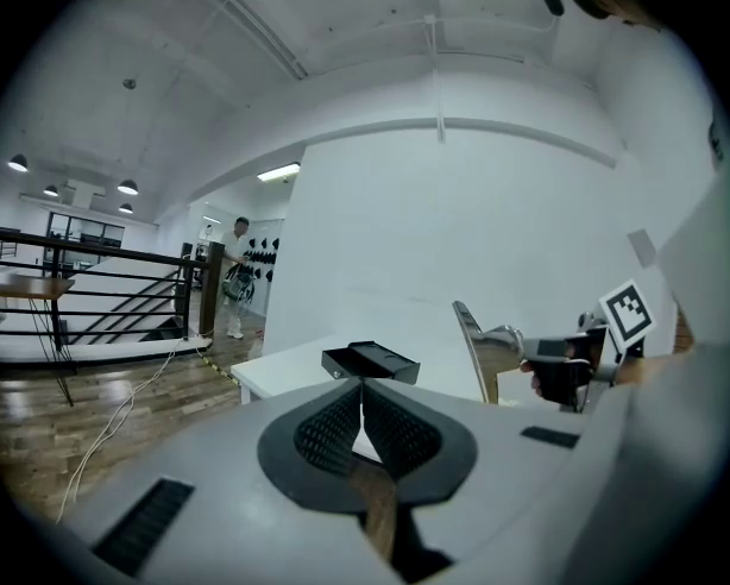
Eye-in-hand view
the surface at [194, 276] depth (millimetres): 3779
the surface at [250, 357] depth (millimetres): 1391
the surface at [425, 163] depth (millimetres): 878
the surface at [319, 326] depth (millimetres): 1060
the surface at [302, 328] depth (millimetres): 1104
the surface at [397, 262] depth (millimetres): 914
